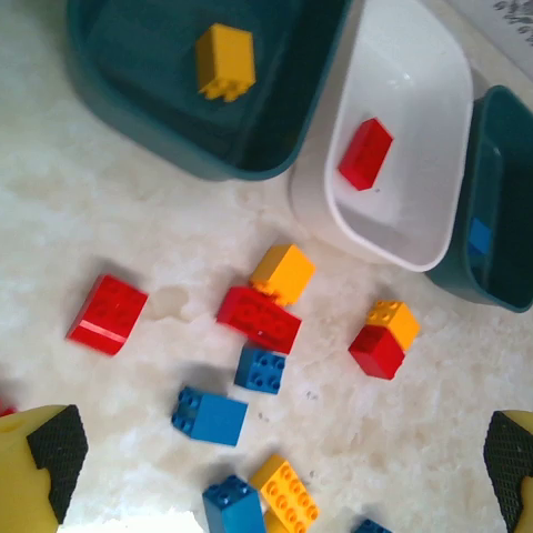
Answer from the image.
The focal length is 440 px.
the yellow lego located at 225,49 above/below tool axis (wrist cam): 78 mm up
forward distance from fingertips along the approach axis to the yellow brick located at 278,482: 169 mm
Gripper-view vertical move to the yellow brick located at 278,482: down
the yellow brick located at 278,482 lateral displacement from the gripper axis: 5 mm left
fingertip-to-yellow lego located at 225,49 lateral offset: 43 mm left
